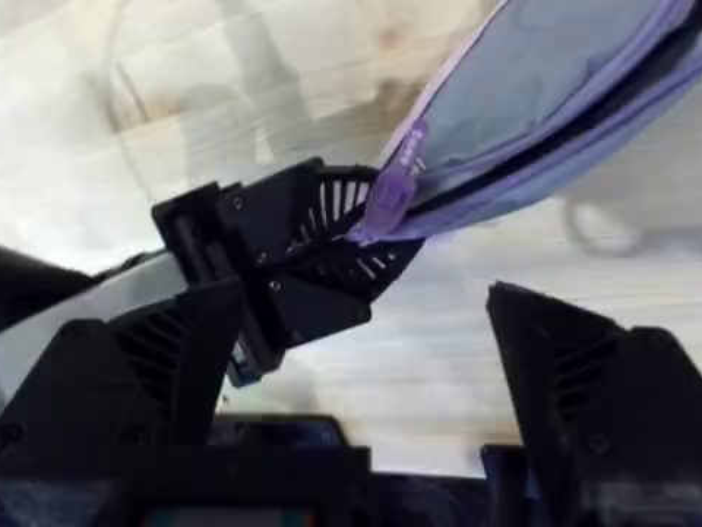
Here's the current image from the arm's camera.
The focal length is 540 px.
Compare pixel (190,107) with pixel (606,403): which one is closer to the camera? Reply in plain English. -> Between pixel (606,403) and pixel (190,107), the nearer to the camera turns out to be pixel (606,403).
Which is further into the scene, pixel (391,356) or pixel (198,460)? Reply in plain English. -> Of pixel (391,356) and pixel (198,460), the one with the larger depth is pixel (391,356).
I need to know if pixel (304,212) is closer than 0.5 m to the camera. (yes/no) -> Yes.
Tell me the distance between the camera and pixel (250,176). [m] Reply in plain English. -> Pixel (250,176) has a depth from the camera of 0.393 m.
